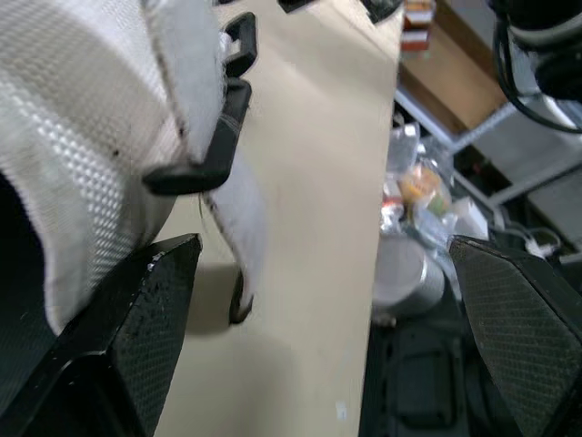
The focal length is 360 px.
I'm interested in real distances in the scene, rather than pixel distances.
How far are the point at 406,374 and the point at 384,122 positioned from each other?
200 millimetres

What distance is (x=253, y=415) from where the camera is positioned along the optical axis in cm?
8.7

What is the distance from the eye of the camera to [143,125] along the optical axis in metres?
0.069

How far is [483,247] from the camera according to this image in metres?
0.086

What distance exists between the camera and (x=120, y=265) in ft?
0.235

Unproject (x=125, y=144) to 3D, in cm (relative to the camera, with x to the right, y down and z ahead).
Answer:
(-3.2, -1.4, 6.8)

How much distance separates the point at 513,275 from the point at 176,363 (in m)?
0.075

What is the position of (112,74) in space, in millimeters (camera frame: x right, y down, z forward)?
(-33, -27, 65)

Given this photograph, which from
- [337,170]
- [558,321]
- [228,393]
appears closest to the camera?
[558,321]

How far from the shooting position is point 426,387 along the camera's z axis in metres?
0.267

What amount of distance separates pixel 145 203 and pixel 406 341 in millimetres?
289

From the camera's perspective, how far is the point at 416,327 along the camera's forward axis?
0.315 metres

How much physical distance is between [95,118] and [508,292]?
0.088 meters

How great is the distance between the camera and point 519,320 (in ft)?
0.232

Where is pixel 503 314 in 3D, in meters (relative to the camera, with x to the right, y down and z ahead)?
(0.046, 0.021, 0.076)

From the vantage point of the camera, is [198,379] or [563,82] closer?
[198,379]

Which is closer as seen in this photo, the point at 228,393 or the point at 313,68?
the point at 228,393

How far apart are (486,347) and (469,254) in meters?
0.023

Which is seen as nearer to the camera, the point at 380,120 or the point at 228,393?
the point at 228,393

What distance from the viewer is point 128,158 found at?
0.065 metres

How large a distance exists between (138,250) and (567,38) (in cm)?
28.8

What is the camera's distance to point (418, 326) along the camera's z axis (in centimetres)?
31.4

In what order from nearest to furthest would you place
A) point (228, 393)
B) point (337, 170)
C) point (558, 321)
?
1. point (558, 321)
2. point (228, 393)
3. point (337, 170)
